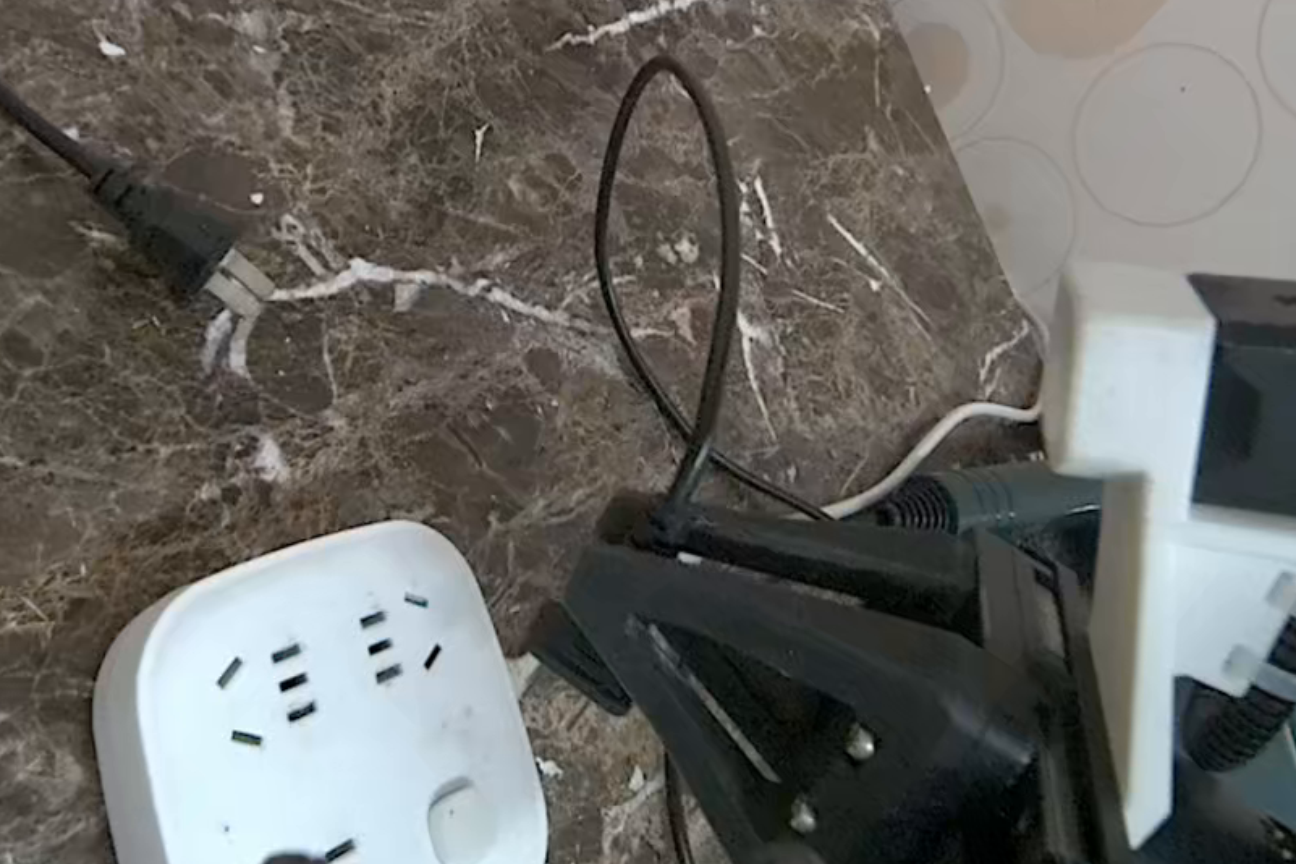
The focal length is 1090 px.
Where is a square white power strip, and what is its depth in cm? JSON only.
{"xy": [303, 694], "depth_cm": 24.9}
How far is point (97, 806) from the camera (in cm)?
24.1
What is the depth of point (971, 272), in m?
0.640
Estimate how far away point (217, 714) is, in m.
0.235
